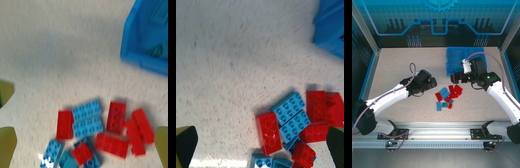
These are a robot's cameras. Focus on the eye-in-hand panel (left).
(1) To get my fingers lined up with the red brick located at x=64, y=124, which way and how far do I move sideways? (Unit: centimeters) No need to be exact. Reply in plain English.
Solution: To line the gripper up with the red brick located at x=64, y=124, it needs to move 4 cm left.
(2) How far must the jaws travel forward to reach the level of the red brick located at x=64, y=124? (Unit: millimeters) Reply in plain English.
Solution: The red brick located at x=64, y=124 lies ahead of the gripper tips, along the gripper axis, by 182 mm.
